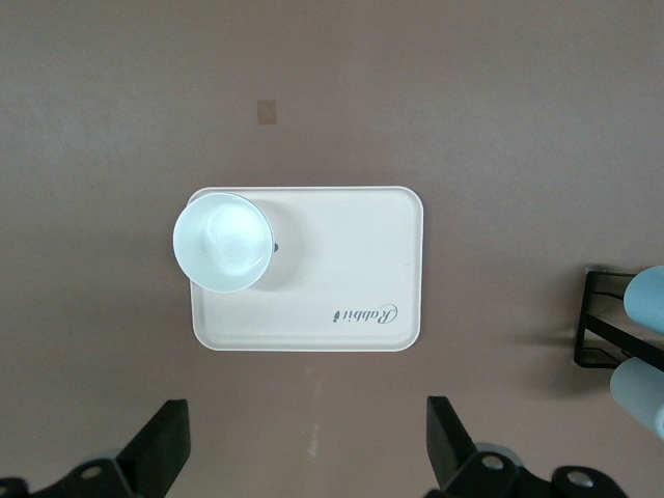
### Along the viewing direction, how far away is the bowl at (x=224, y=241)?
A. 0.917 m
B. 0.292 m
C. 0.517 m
C

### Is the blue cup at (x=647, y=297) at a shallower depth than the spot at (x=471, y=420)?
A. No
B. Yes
B

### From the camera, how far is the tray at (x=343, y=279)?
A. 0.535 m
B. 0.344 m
A

